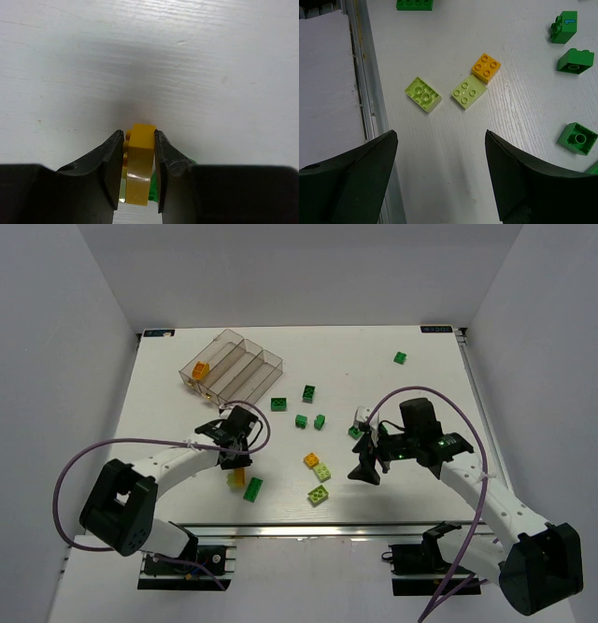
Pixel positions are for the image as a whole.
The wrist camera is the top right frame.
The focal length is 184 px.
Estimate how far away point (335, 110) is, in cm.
31.1
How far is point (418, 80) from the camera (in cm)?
28.5
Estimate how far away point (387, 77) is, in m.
0.310
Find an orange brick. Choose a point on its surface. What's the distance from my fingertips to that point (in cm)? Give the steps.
Where the fingertips would meet: pixel (440, 135), depth ≈ 14.9 cm
Orange brick: pixel (485, 67), depth ≈ 27.0 cm
Ahead = object depth - fingertip depth = 27.0 - 14.9 = 12.1 cm
Right of the fingertips ≈ 6.2 cm
Down from the fingertips ≈ -8.7 cm
Total distance = sqrt(ahead^2 + right^2 + down^2) = sqrt(12.1^2 + 6.2^2 + (-8.7)^2) = 16.1 cm
